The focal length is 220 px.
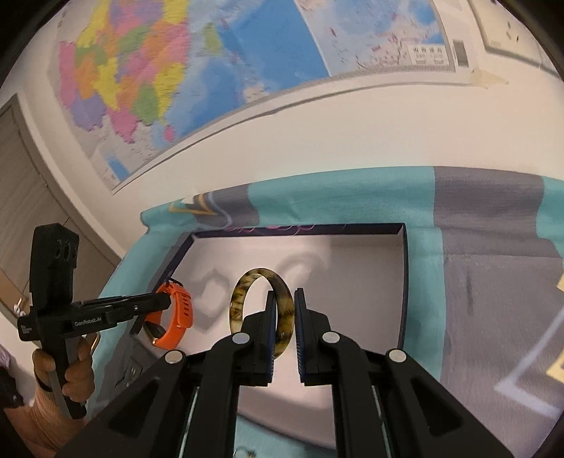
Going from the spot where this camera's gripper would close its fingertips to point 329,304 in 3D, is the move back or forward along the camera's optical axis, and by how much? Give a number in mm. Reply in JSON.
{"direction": "forward", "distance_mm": 55}

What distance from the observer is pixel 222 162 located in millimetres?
315

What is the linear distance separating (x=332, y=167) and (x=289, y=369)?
228mm

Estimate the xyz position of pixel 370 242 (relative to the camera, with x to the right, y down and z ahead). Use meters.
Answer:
(0.085, -0.001, 0.201)

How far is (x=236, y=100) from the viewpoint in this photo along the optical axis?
0.735 ft

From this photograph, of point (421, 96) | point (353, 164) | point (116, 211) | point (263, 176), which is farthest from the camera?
point (116, 211)

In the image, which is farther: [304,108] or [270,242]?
[270,242]

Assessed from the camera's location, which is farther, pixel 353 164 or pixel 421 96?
pixel 353 164

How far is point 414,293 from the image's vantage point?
156 mm

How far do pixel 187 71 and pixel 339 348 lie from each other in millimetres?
335

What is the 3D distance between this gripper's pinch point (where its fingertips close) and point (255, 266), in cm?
12.9

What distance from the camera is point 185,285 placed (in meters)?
0.284

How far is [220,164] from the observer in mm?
319

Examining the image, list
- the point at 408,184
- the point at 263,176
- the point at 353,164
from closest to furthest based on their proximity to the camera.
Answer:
the point at 408,184 → the point at 353,164 → the point at 263,176

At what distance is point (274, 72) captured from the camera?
183 mm

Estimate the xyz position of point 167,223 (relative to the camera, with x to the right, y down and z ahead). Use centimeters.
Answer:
(-28.6, -5.0, 48.0)

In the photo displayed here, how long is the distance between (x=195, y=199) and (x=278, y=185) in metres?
0.188

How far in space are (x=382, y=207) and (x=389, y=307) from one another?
12.7cm

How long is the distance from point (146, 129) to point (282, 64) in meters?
0.292

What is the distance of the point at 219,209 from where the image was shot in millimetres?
372

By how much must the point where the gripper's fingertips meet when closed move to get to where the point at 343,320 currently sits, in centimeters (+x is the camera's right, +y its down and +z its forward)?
(5.0, 2.8, 4.0)

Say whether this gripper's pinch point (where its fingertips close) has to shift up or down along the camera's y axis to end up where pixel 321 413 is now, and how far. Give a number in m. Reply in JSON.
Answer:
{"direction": "down", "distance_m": 0.089}

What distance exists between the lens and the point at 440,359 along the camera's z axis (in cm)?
11.1

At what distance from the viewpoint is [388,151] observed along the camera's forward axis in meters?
0.206

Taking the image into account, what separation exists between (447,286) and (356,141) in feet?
0.585

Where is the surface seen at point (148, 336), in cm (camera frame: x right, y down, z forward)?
(-12.6, 8.6, 15.9)

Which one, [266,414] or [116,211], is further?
[116,211]
